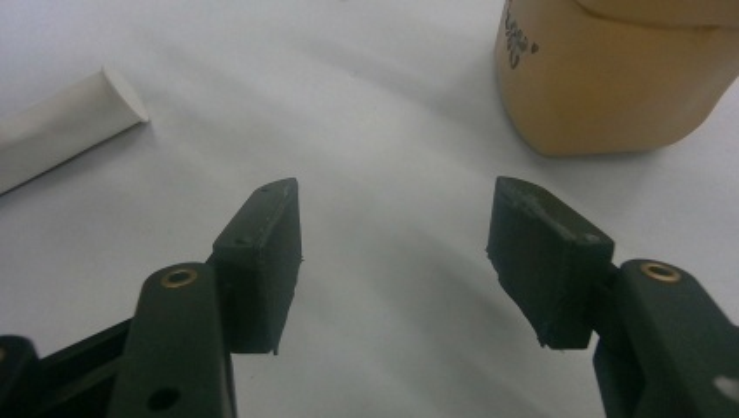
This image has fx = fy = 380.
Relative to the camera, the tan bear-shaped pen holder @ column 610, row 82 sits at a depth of 105mm.
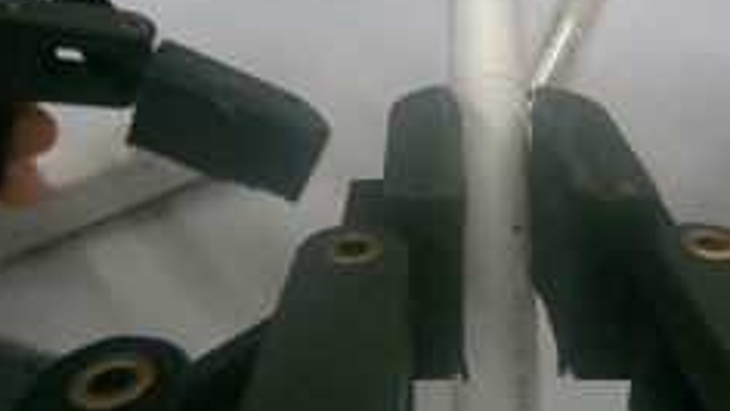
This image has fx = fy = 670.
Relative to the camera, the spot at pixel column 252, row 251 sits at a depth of 198mm.
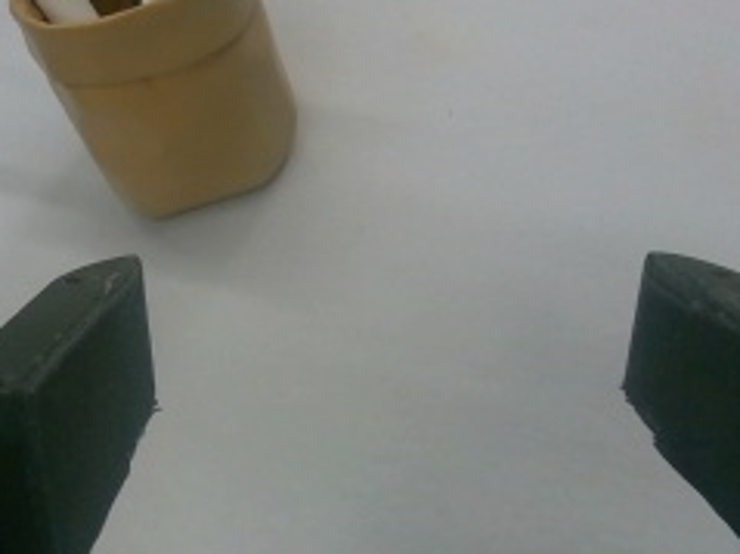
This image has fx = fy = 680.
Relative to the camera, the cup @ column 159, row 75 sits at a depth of 178mm.
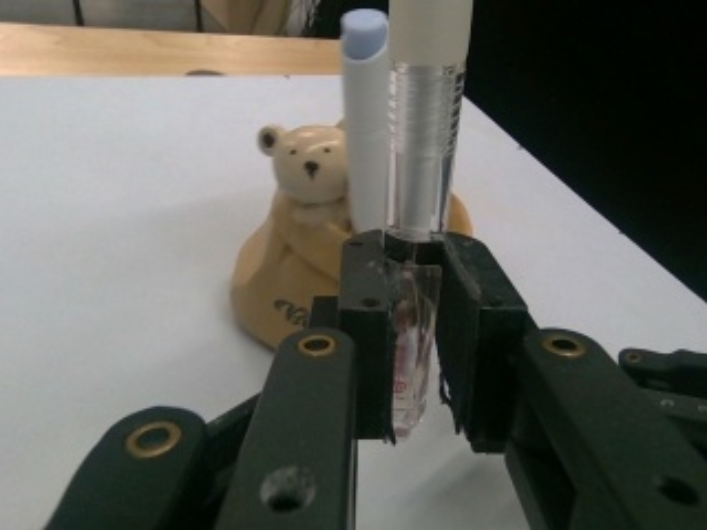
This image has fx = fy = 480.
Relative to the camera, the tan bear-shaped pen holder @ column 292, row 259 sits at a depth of 177mm.
